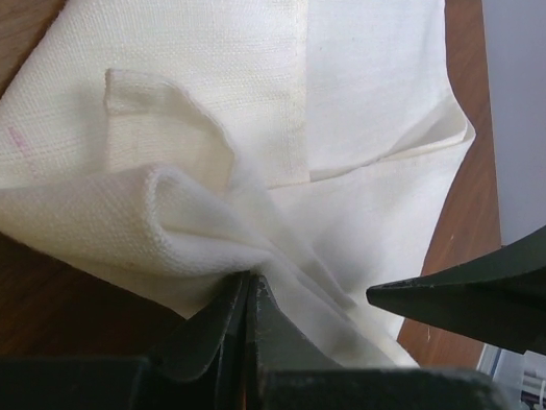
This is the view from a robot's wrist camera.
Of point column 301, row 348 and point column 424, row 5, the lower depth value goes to point column 301, row 348.
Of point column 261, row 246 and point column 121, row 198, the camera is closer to point column 121, row 198.
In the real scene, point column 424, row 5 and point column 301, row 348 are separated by 24.1 centimetres, point to point.
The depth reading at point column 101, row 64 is 10.8 centimetres.
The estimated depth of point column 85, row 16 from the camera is 10.4 centimetres.
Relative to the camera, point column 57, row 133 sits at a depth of 10.1 centimetres.
